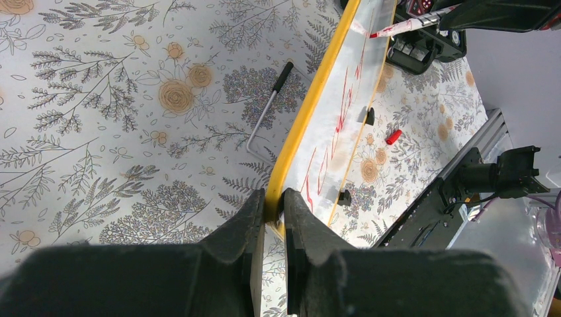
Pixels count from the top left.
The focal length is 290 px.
Work out how far the red marker @ x=394, y=137 is from the camera's viewpoint.
(A) 52.0 centimetres
(B) 103.4 centimetres
(A) 52.0 centimetres
I need the distance between the fingertips and the black handle @ x=289, y=66.
(A) 30.6 centimetres
(B) 7.8 centimetres
(C) 15.5 centimetres
(A) 30.6 centimetres
How far left or right of the fingertips is the red marker @ x=394, y=137?
(A) left 20.8 centimetres
(B) right 20.8 centimetres
(B) right 20.8 centimetres
